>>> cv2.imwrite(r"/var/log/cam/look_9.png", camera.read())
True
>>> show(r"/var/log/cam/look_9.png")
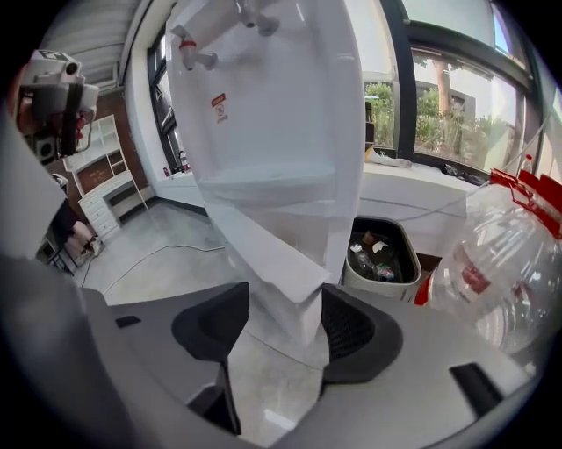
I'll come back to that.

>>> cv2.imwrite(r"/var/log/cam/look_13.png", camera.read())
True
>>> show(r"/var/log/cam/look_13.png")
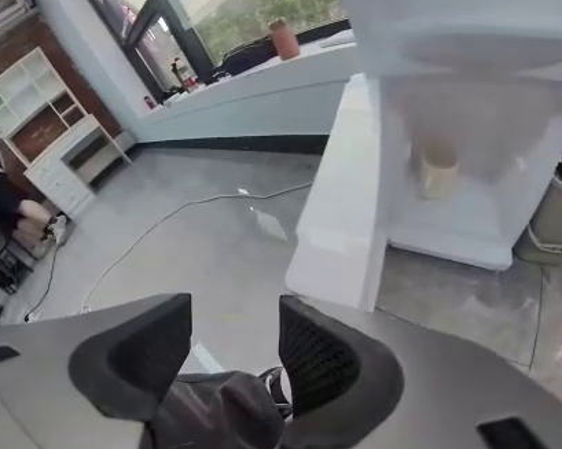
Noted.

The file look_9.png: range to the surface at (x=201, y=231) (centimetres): 93.1
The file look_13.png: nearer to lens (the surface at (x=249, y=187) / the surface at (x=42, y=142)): surface at (x=249, y=187)
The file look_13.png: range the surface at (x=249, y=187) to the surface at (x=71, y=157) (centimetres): 285.8
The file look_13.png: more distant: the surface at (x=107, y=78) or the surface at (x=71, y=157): surface at (x=71, y=157)
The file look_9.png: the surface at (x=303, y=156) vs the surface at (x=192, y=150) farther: surface at (x=192, y=150)
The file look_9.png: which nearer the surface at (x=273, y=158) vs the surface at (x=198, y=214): surface at (x=273, y=158)
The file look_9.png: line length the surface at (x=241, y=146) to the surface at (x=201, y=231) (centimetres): 94.6
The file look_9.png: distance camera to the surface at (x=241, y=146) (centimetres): 19.0
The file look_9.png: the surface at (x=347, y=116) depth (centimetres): 10.1
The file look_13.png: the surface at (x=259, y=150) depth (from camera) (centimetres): 102.1
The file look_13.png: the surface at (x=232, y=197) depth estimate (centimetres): 86.4
